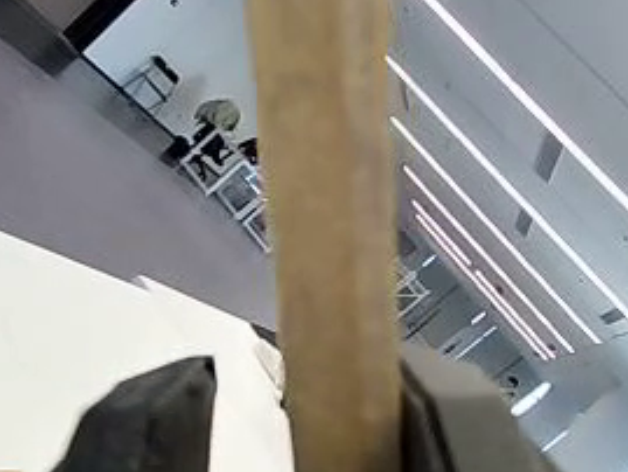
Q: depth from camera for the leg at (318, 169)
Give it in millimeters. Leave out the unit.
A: 71
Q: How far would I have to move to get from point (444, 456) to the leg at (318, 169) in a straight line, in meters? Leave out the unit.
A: 0.031
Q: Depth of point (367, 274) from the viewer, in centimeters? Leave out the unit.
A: 7.2
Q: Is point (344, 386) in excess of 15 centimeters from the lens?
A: no
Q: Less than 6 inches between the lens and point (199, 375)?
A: yes
